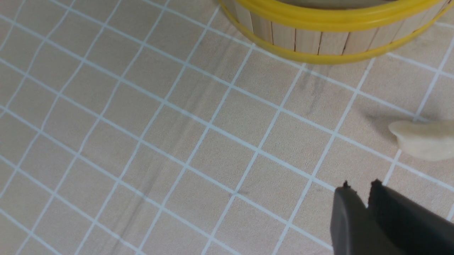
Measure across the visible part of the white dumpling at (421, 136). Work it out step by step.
True size ≈ 2.6 cm
Endpoints: (421, 123), (421, 158)
Apparent size = 158 − 123 = 35 px
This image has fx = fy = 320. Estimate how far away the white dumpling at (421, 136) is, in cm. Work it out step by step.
Depth = focal length × true size ÷ apparent size = 320 × 2.6 ÷ 35 = 23.8 cm
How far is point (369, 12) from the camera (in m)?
0.208
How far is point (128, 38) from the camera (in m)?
0.315
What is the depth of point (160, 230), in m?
0.269
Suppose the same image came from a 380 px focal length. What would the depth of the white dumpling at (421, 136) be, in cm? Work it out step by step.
Depth = focal length × true size ÷ apparent size = 380 × 2.6 ÷ 35 = 28.2 cm
